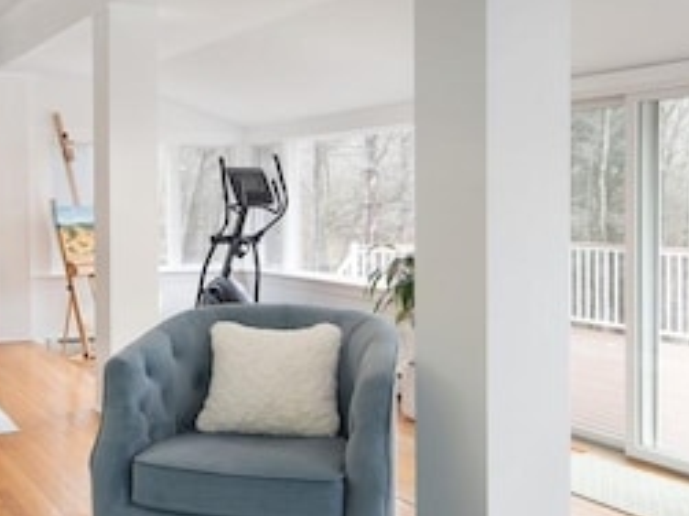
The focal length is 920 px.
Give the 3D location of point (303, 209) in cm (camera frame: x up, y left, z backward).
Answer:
(41, 37, -787)

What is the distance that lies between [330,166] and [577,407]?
308cm

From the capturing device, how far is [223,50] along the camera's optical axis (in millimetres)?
6373

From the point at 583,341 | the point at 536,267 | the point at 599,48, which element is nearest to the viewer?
the point at 536,267

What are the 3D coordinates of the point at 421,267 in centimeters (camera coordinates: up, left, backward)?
(-3, -20, -272)

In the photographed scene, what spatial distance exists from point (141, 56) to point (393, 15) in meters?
1.35

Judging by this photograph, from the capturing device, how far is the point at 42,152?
7.52 meters

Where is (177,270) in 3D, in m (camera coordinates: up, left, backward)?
(-0.11, 1.51, -8.11)

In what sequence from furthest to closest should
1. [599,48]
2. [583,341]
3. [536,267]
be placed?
[583,341] → [599,48] → [536,267]

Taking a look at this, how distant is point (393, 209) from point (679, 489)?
304 centimetres

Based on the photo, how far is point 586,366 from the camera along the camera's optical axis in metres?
5.33

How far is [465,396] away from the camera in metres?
2.57

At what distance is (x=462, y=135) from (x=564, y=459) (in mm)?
908

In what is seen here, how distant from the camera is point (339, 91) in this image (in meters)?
6.46

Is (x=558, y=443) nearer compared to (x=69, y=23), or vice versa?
(x=558, y=443)

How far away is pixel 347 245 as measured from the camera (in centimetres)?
741

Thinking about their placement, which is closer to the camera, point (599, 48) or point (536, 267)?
point (536, 267)

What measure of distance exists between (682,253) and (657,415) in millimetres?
777

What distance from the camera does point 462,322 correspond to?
257 cm

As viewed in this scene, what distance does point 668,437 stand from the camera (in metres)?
4.77

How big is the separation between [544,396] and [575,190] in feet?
9.25

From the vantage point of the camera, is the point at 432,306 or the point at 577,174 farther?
the point at 577,174

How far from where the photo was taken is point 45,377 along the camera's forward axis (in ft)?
19.6
